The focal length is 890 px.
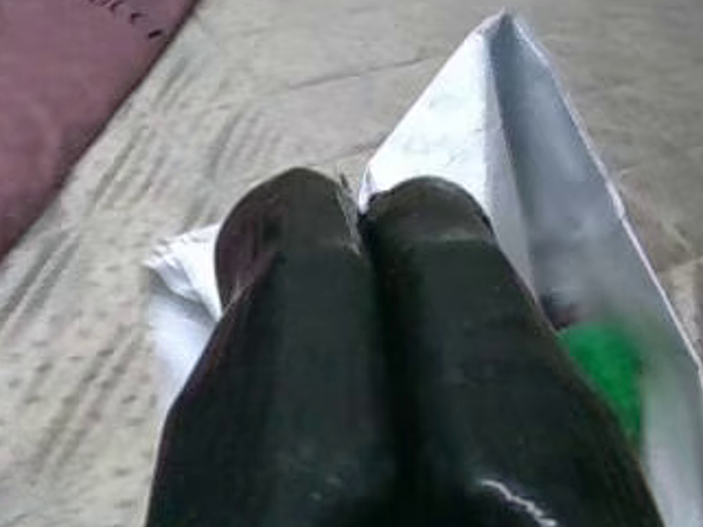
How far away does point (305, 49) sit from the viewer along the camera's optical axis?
0.78m

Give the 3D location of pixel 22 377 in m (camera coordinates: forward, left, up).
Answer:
(0.505, 0.188, -0.065)

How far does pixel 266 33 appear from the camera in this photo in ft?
2.60

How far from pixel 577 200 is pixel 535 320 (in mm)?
65

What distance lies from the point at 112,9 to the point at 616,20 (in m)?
0.50

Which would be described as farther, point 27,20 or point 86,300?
point 27,20

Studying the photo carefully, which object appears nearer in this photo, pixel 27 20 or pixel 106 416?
pixel 106 416

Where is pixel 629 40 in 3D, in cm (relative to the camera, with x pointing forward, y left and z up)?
(87.5, -27.2, 21.9)

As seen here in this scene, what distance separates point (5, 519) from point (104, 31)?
1.379ft

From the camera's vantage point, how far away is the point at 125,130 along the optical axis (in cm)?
66.8

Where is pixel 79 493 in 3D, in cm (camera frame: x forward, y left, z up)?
(46.2, 14.0, -11.8)

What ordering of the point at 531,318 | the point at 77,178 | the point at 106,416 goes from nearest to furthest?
the point at 531,318
the point at 106,416
the point at 77,178

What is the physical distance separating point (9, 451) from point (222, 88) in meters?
0.36

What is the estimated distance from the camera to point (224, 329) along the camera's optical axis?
0.07 m

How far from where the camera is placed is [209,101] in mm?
709

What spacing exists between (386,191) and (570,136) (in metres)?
0.04

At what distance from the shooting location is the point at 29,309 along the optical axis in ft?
1.76

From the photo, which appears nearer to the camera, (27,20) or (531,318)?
(531,318)

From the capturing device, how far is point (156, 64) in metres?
0.73

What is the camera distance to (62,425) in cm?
48.7

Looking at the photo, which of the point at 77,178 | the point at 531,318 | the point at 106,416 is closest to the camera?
the point at 531,318

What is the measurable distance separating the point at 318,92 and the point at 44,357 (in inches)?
13.11

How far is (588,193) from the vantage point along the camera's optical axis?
0.14 metres
